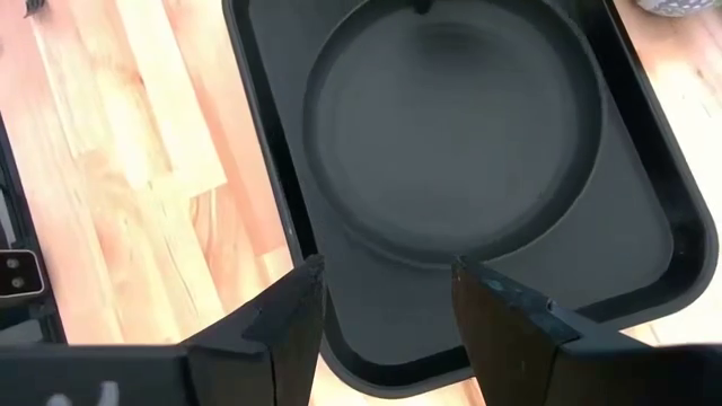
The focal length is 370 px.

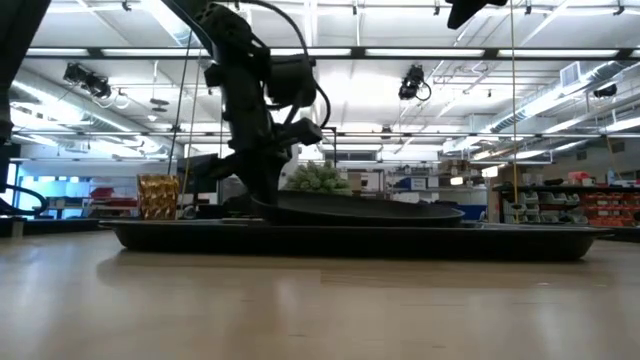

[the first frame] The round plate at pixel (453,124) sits 0.345 m from the camera.
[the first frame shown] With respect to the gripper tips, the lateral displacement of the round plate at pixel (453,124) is 0.079 m to the right.
